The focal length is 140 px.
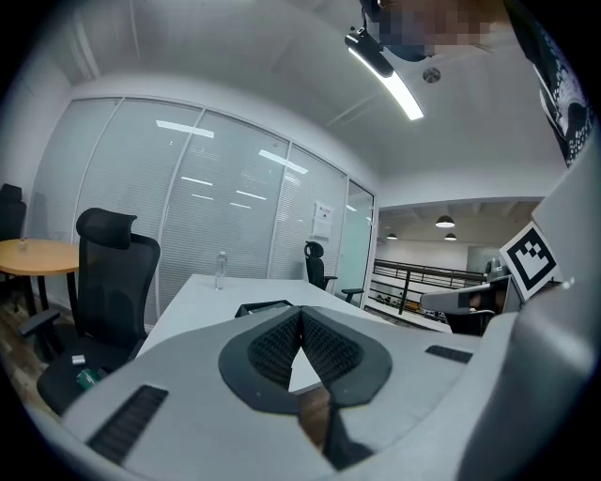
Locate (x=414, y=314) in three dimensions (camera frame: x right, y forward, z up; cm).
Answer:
(221.6, 206.8, -141.8)

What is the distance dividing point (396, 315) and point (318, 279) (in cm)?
206.8

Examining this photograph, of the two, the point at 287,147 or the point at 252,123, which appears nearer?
the point at 252,123

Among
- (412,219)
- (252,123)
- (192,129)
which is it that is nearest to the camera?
(192,129)

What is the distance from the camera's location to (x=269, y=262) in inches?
59.39

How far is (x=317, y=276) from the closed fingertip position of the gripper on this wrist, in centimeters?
126.1

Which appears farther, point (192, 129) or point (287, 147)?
point (287, 147)

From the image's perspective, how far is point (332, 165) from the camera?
1.980 metres

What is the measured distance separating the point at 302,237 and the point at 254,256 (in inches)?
24.79

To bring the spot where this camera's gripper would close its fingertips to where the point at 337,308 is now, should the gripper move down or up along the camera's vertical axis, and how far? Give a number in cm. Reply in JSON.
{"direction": "down", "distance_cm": 35.3}

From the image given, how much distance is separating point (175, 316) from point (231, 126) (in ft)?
5.793

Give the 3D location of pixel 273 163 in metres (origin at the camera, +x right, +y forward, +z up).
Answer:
(-0.282, 1.509, 0.879)

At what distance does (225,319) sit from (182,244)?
992 mm

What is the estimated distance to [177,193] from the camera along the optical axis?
1027 millimetres

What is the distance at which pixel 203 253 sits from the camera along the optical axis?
3.840 ft

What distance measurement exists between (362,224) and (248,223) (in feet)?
6.601

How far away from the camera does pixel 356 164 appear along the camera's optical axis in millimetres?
2318

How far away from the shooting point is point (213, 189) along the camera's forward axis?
1198 mm

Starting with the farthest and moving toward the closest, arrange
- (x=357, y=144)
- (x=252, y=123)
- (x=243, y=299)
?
(x=357, y=144), (x=252, y=123), (x=243, y=299)

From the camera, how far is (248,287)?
3.006 ft

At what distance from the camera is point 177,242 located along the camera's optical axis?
1.043m

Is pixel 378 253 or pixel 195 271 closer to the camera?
pixel 195 271

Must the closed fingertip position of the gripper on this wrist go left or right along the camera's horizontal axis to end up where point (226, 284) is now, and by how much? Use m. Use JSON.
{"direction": "left", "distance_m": 0.498}

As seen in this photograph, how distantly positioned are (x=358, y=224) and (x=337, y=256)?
0.753 metres

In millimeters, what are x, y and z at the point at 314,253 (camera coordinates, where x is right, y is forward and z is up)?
(167, 1477, -139)

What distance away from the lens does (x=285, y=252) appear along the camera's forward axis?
1618 mm

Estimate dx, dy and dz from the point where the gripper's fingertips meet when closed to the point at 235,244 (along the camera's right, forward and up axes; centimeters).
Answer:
(-62.7, 121.8, 0.6)
